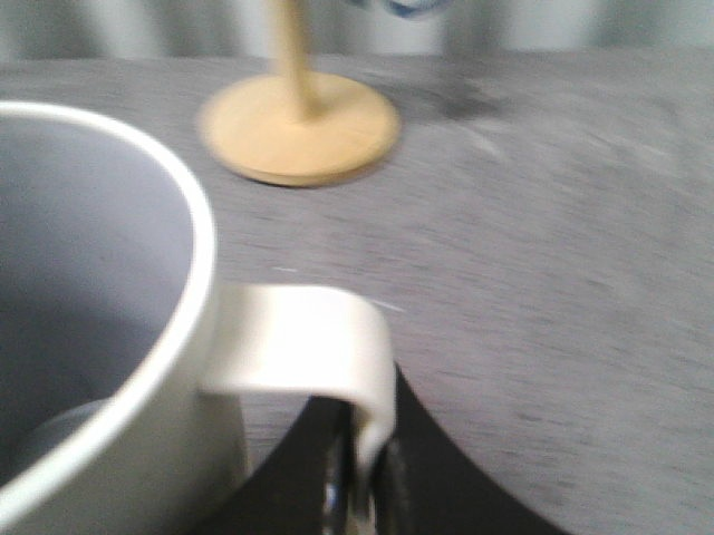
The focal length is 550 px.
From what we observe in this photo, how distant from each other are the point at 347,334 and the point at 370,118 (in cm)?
30.6

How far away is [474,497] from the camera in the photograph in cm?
6.6

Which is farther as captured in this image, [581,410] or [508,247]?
[508,247]

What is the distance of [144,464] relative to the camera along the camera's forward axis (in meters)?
0.071

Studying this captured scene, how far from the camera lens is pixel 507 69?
17.57 inches

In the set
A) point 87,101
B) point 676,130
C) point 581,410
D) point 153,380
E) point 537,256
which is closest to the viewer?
point 153,380

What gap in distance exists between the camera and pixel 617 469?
203 millimetres

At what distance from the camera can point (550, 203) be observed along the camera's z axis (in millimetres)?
319

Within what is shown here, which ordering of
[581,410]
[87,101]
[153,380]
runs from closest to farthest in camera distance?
[153,380] < [581,410] < [87,101]

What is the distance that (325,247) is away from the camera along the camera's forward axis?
296 millimetres

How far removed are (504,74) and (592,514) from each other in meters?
0.343

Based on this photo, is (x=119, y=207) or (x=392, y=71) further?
(x=392, y=71)

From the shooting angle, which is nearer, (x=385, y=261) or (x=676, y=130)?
(x=385, y=261)

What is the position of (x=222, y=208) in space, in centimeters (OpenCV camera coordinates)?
(-7.7, -2.7, 32.4)

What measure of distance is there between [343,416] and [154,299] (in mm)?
65

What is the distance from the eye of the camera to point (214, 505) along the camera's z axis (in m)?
0.103

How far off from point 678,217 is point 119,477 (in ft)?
1.051

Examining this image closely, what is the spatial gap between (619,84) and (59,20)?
0.465 metres

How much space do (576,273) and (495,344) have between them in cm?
6.5

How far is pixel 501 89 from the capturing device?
0.421 metres

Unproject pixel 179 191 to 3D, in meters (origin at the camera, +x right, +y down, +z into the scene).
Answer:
(-0.029, -0.011, 0.092)

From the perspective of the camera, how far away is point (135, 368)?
157 mm

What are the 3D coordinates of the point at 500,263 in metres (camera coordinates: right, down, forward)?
(0.076, 0.005, 0.283)
